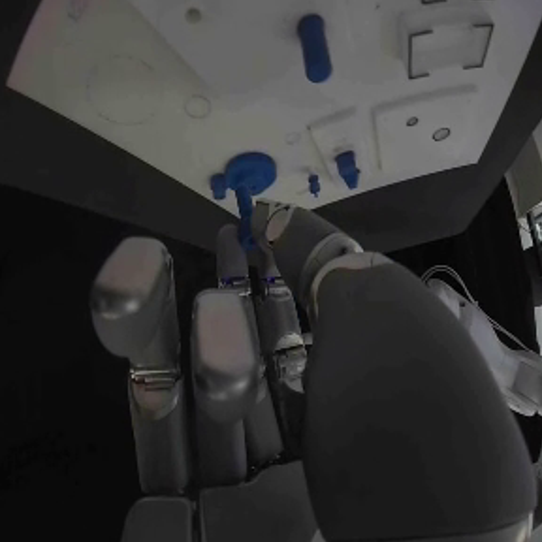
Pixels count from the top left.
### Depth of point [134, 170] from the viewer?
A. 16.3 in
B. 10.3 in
B. 10.3 in

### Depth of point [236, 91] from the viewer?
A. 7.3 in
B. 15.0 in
A. 7.3 in

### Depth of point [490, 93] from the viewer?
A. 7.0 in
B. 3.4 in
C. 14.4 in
A. 7.0 in

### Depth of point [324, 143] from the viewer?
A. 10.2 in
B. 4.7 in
A. 10.2 in

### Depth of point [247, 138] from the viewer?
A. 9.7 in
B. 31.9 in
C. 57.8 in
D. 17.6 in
A. 9.7 in

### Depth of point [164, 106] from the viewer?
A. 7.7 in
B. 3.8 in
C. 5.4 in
A. 7.7 in

